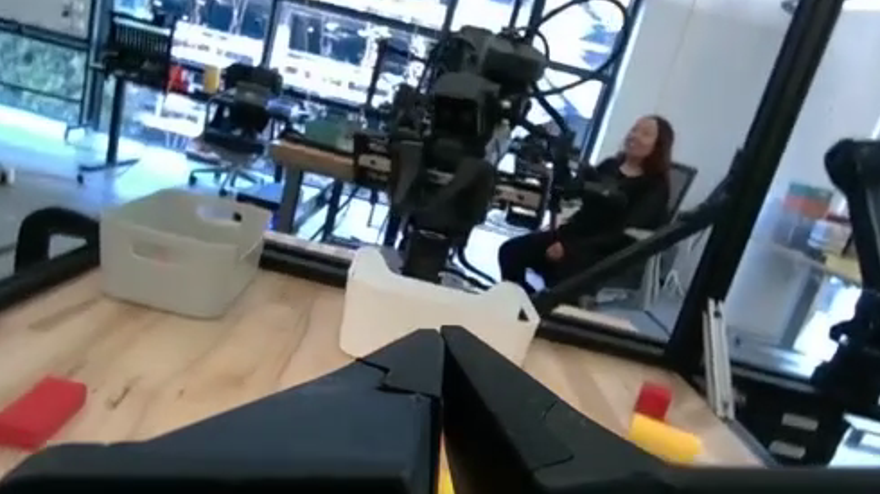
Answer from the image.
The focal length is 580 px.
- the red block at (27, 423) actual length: 6.1 centimeters
